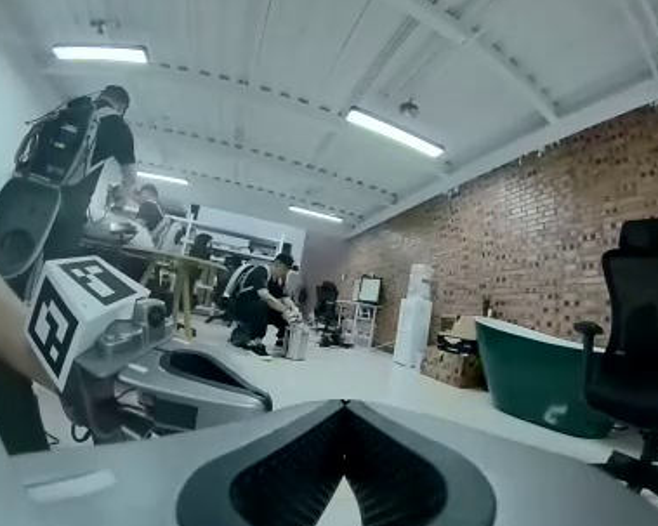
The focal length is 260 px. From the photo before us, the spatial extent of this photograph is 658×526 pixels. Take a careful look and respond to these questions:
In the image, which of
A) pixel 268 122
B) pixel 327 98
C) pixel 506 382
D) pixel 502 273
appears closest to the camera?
pixel 506 382

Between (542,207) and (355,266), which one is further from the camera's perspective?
(355,266)

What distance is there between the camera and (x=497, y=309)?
2.334m

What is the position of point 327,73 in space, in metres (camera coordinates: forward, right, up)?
(2.470, -0.044, 2.008)

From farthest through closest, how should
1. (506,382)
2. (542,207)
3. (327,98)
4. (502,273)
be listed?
(327,98) > (502,273) > (542,207) > (506,382)

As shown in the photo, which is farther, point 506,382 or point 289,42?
point 289,42

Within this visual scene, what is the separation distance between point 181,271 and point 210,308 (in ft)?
13.120

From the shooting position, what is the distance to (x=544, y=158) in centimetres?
207.3

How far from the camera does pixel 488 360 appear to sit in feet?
5.415

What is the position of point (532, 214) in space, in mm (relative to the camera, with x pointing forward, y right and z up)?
(2145, 1984, 508)

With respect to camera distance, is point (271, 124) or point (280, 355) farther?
point (271, 124)

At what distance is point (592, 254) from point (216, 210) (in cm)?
656.1

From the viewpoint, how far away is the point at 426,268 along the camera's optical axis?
3227 mm

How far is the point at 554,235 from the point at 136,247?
304.6 centimetres

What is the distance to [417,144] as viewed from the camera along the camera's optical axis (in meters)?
2.704

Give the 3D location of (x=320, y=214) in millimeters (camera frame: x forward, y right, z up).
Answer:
(5901, -201, 1104)

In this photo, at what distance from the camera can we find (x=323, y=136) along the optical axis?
3586mm

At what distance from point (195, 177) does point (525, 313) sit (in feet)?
20.874

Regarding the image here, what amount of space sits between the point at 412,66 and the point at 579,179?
1.874 meters

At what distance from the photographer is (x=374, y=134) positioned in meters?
3.259

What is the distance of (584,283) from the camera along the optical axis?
155.4 cm

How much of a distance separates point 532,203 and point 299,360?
2.869 meters

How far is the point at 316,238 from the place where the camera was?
640.1 cm
